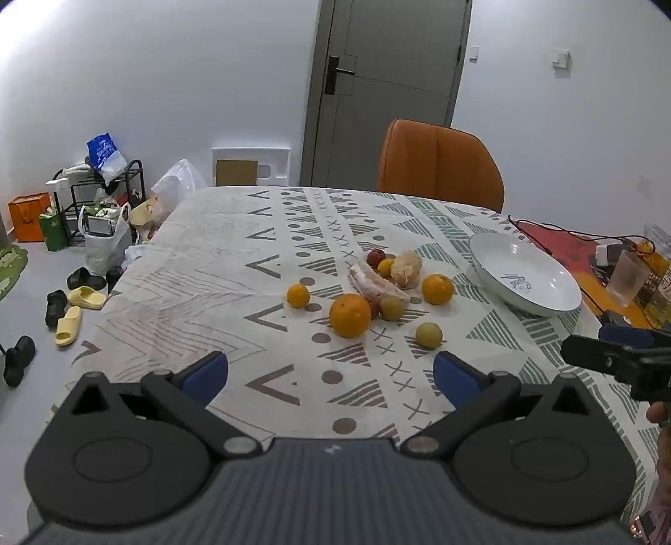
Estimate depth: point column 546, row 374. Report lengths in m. The camera is 0.281 metres from point column 546, row 374.
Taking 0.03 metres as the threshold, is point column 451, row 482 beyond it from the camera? yes
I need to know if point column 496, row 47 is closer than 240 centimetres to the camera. yes
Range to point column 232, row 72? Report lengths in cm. Point column 232, row 72 sits about 137.5 centimetres away.
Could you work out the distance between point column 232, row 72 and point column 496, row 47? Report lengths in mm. ~1444 millimetres
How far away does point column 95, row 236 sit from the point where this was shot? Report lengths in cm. The depth is 135.5 centimetres.
